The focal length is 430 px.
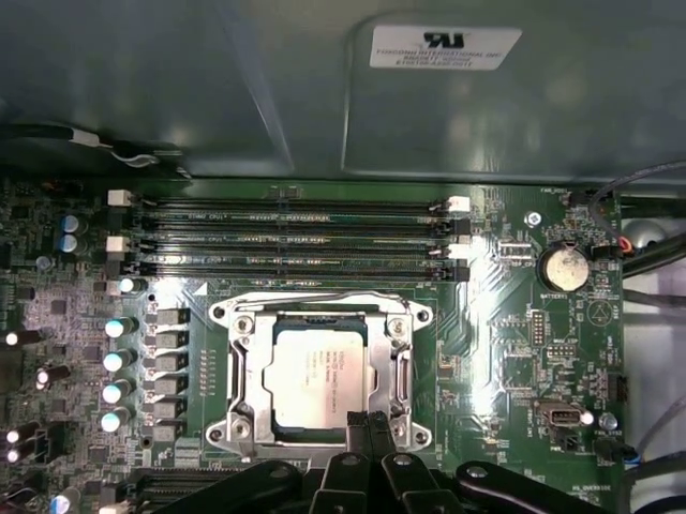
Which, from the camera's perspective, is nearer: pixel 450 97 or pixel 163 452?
pixel 450 97

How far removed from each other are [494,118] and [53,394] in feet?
0.715

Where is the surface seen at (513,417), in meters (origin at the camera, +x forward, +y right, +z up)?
(0.196, 0.080, -0.072)

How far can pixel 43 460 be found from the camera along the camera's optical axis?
0.182 meters

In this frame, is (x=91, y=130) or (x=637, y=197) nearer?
(x=91, y=130)

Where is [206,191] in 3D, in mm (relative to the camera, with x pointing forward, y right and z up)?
(198, -64, 33)

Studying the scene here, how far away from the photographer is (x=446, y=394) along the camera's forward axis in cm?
19.6

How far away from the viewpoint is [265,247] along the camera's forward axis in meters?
0.196

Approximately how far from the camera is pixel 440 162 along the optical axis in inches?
6.99

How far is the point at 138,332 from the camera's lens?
0.195 meters

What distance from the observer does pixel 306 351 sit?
0.617ft

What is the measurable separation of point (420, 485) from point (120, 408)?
0.153 metres

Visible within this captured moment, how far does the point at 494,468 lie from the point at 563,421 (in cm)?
9.9

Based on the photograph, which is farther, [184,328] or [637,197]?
[637,197]

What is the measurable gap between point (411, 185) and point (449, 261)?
0.131 feet

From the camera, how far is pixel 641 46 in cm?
8.8

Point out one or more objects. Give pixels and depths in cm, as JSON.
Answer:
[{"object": "silvery square cpu cover", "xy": [244, 369], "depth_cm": 19.1}, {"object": "dull-silver cpu", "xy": [318, 369], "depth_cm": 18.8}]

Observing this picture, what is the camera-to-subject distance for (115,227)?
0.182 meters
